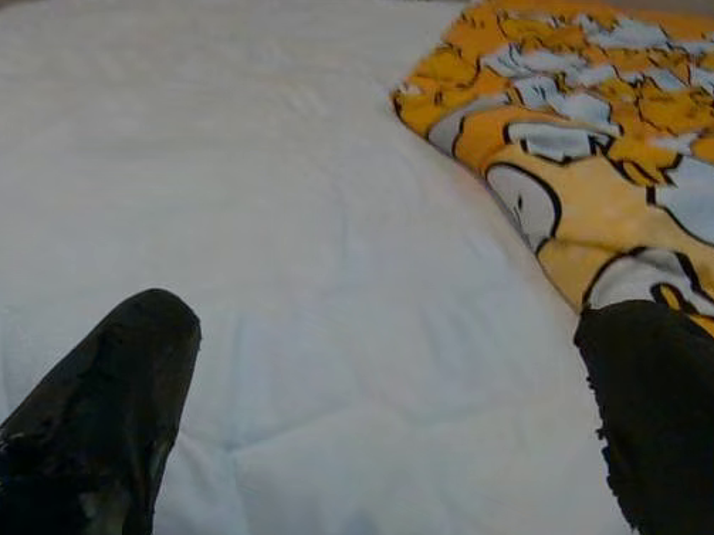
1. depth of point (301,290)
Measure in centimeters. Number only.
40.9
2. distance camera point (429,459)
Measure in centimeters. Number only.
31.1
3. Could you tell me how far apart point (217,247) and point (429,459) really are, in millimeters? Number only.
233
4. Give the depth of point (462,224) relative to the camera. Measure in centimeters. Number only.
48.3
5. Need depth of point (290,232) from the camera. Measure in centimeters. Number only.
46.7
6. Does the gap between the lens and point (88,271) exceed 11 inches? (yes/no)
yes
